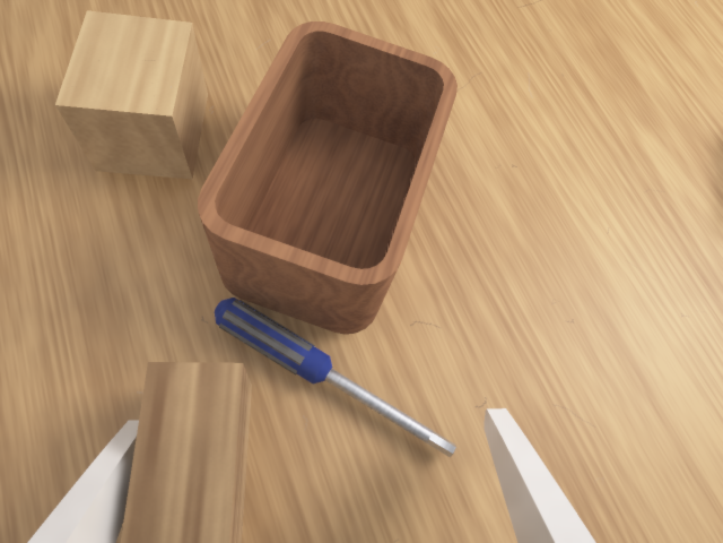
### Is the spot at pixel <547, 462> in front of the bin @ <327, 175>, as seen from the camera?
yes

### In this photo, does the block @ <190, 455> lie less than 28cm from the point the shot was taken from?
yes

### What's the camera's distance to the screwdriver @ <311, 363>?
around 18cm

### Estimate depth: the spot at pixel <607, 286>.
around 22cm

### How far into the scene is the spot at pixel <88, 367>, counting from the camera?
around 18cm

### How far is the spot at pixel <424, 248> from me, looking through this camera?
around 22cm

